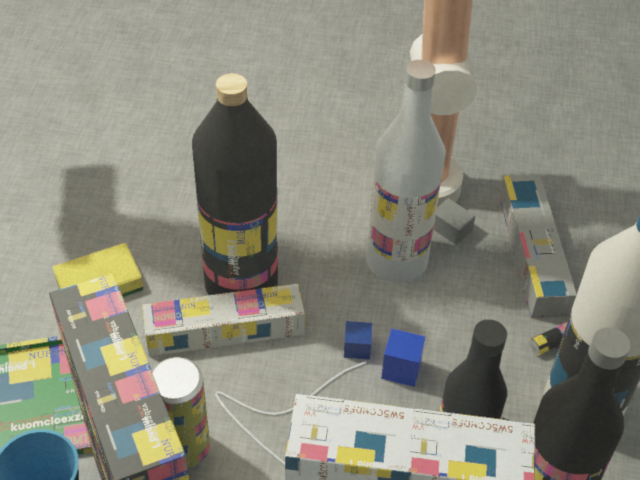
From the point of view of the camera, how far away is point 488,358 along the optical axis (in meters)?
0.957

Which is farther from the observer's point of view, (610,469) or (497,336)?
(610,469)

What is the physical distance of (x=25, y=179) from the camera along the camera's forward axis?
1.376 meters

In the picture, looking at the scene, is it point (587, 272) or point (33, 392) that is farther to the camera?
point (33, 392)

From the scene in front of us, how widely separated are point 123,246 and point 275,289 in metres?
0.198

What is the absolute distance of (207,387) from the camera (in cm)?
117.7

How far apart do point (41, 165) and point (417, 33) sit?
0.588 m

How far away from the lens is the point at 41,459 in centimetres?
106.1

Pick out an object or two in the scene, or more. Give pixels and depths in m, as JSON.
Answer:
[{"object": "can", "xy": [185, 405], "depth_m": 1.019}]

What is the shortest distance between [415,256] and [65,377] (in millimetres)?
422

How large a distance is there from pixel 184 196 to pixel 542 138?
0.493m

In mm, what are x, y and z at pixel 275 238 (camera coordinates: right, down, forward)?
(-50, -2, 1196)

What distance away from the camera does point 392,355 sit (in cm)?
115.3

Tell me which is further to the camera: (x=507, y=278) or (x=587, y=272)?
(x=507, y=278)

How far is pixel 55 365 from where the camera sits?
118.7cm

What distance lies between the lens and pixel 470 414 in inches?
39.46

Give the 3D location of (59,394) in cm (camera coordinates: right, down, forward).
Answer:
(-28.5, 16.9, 116.3)

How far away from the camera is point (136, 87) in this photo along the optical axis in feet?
4.912
